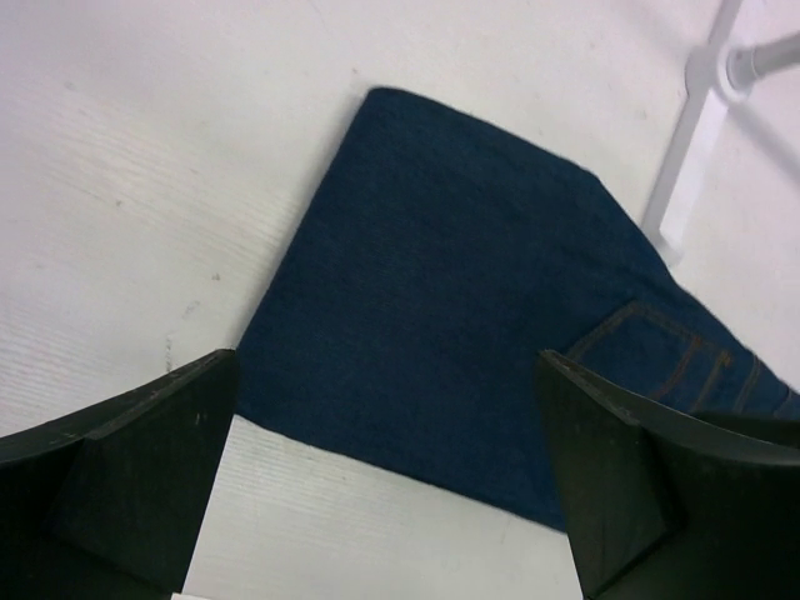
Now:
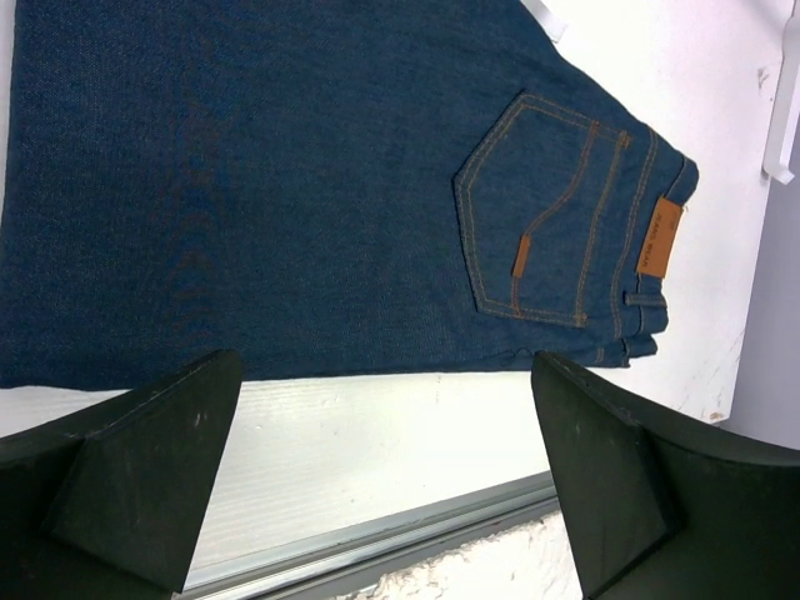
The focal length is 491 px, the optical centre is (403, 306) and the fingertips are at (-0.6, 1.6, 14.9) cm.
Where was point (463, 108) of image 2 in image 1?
[580, 302]
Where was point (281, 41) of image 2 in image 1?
[459, 231]
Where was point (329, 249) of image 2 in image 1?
[450, 380]
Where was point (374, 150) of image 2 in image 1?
[504, 317]
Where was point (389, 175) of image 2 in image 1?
[510, 338]
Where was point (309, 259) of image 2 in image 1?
[433, 384]
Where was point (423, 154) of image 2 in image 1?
[540, 328]
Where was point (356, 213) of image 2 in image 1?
[479, 359]
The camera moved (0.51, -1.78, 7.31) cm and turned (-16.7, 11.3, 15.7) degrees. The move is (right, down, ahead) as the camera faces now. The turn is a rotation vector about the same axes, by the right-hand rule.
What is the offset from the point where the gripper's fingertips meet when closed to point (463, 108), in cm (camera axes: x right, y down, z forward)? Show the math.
In image 1: (580, 302)
Lens distortion: small, but there's too little parallax to triangulate reliably
Depth ≈ 29.6 cm
Right of the camera ≈ 3.6 cm
Down from the camera ≈ -12.1 cm
From the fingertips = (right, down, depth) - fingertips = (3.6, -12.1, 29.6) - (-0.6, 1.6, 14.9) = (4.2, -13.7, 14.7) cm
Between the fingers? no
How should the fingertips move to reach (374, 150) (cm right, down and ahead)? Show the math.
In image 1: (504, 317)
Lens distortion: small
Corrected for the turn = (504, 317) rotated by (16.7, -11.3, -15.7) degrees = (388, 158)
Parallax in x = 388 - 374 = 14 px
Pixels from centre = 388 - 403 = -15 px
Depth = (focal length · move right - pixels from centre · move ahead) / parallax = (491 · 0.51 - (-15) · 7.31) / 14 = (250.41 - (-109.65)) / 14 = 360.06 / 14 = 25.7 cm
Right of the camera = (x - centre x) · depth / focal length = (374 - 403) · 25.7 / 491 = -1.5 cm
Down from the camera = (y - centre y) · depth / focal length = (150 - 306) · 25.7 / 491 = -8.2 cm
From the fingertips = (right, down, depth) - fingertips = (-1.5, -8.2, 25.7) - (-0.6, 1.6, 14.9) = (-0.9, -9.8, 10.8) cm
Between the fingers? no
